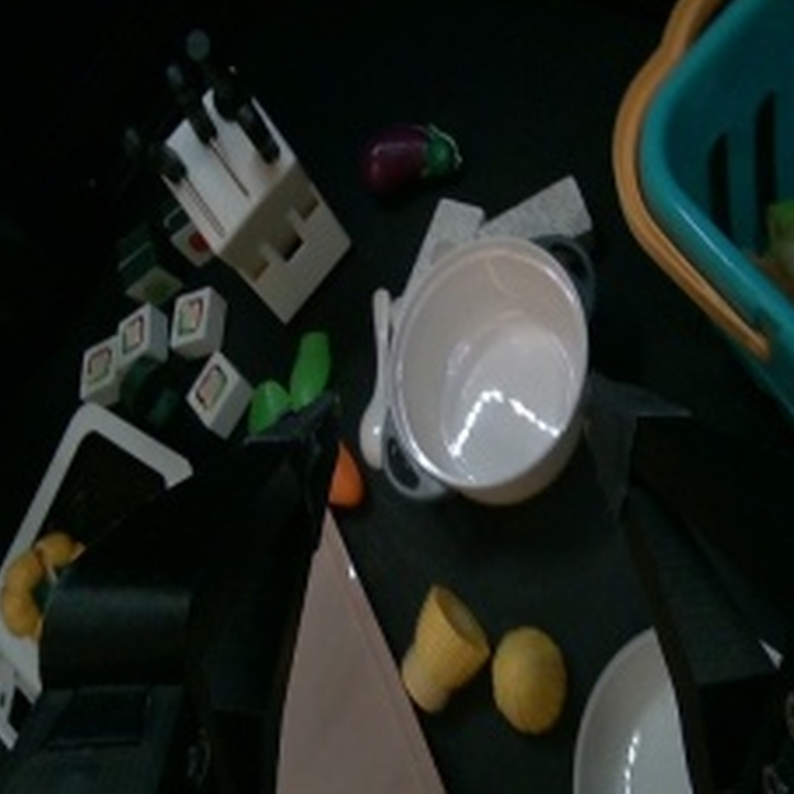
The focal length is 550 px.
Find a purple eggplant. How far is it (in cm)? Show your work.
Location: (410, 152)
Opposite edges: (364, 170), (454, 141)
Size in pixels = √((454 - 364)² + (170 - 141)²) = 95 px
Actual size ≈ 7.3 cm
Depth = focal length · actual size / size in pixels = 550 · 7.3 / 95 = 42.3 cm
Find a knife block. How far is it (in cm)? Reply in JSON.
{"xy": [260, 208], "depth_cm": 36.0}
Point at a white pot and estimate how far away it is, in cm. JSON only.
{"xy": [494, 372], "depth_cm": 36.5}
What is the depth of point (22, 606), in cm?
38.2
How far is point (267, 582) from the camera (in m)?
0.113
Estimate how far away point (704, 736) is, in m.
0.099
